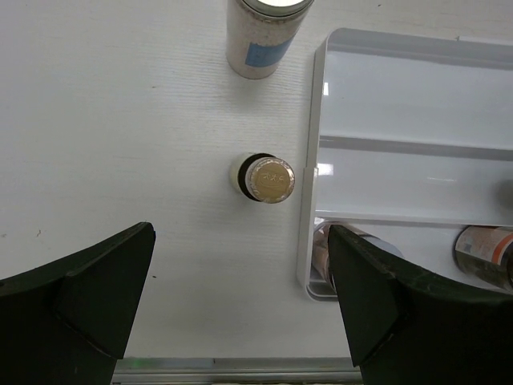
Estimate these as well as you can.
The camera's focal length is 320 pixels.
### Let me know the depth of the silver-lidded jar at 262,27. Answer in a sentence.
The camera is 209 mm from the silver-lidded jar at 262,27.

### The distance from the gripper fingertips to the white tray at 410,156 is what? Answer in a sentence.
That's about 275 mm.

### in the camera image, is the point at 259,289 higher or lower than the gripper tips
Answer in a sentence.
In the camera image, the point at 259,289 appears lower than the gripper tips.

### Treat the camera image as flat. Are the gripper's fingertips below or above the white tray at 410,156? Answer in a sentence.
In the camera image, the gripper's fingertips are below the white tray at 410,156.

